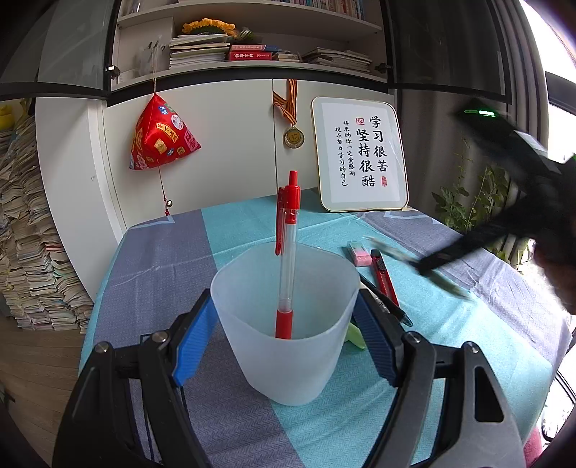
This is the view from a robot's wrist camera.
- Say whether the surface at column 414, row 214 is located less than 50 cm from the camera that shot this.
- yes
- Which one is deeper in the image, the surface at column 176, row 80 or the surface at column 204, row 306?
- the surface at column 176, row 80
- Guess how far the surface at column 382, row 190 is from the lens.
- approximately 40.4 cm
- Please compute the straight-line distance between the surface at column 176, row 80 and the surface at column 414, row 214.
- approximately 69.9 cm
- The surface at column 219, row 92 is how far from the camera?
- approximately 50.2 cm
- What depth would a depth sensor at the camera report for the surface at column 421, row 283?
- approximately 22.7 cm
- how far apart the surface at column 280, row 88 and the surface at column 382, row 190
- approximately 43.9 cm
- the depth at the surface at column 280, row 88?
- approximately 56.0 cm
